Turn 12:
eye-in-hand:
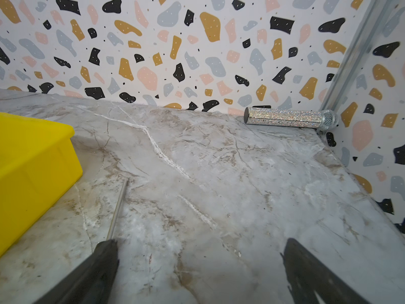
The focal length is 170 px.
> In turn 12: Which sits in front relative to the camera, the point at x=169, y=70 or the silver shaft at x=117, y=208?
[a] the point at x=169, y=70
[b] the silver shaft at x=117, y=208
b
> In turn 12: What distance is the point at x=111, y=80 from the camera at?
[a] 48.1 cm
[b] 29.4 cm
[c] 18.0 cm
a
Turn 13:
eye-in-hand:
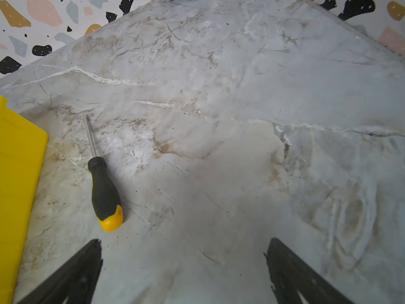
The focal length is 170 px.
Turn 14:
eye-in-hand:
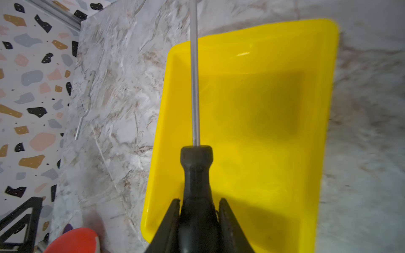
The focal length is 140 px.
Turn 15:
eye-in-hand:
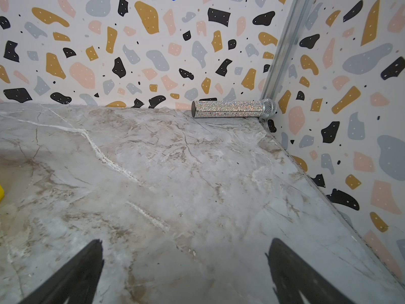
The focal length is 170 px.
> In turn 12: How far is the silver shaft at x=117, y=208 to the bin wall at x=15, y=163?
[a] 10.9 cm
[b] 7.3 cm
a
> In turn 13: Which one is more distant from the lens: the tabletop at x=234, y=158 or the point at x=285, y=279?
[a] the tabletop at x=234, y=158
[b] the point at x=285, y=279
a
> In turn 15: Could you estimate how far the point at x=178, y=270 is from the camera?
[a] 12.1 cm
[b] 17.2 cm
b
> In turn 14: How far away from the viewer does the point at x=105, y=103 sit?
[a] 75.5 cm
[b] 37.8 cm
b
